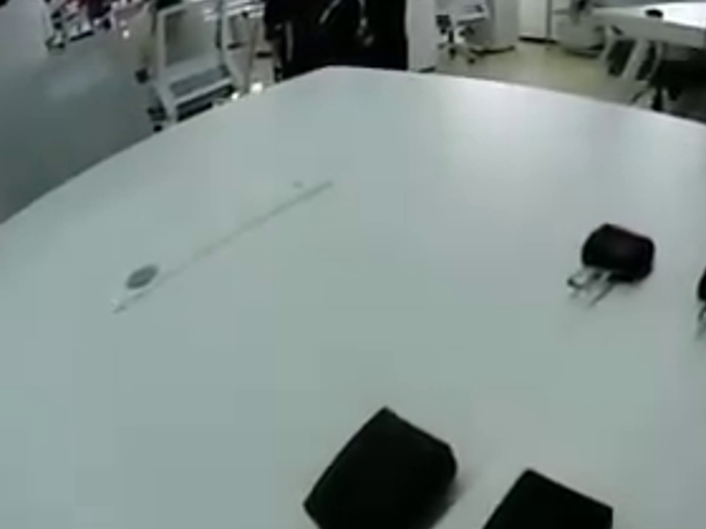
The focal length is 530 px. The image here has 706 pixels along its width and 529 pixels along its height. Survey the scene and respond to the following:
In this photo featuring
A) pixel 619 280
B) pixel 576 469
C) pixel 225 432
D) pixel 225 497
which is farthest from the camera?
pixel 619 280

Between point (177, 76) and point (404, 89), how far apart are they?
235.7cm

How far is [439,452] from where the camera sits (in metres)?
0.254

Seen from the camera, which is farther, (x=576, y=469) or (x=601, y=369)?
(x=601, y=369)

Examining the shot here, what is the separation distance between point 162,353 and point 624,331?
0.357m

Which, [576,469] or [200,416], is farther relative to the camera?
[200,416]

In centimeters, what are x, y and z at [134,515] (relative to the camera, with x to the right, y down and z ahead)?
(-14.9, 14.5, 29.3)

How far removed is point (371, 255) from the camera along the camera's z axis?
477 millimetres

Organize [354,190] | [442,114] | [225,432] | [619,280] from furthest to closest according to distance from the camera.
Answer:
[442,114] → [354,190] → [619,280] → [225,432]

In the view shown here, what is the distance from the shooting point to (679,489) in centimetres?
22.4

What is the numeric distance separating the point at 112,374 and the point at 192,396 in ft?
0.323

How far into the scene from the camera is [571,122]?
2.282 feet

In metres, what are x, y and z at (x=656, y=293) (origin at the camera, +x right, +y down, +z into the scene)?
(0.227, 0.020, 0.357)

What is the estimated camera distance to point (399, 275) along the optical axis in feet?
1.445

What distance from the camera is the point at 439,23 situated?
4289mm

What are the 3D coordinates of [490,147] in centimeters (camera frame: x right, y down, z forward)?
(16.7, -14.9, 64.9)

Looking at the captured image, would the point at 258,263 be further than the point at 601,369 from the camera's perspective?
Yes

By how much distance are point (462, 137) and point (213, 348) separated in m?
0.442

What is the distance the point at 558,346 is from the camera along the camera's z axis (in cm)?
33.5

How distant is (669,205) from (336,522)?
435 mm

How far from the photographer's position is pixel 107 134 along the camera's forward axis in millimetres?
1054

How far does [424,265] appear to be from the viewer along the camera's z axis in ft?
1.468

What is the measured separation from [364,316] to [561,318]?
146 millimetres
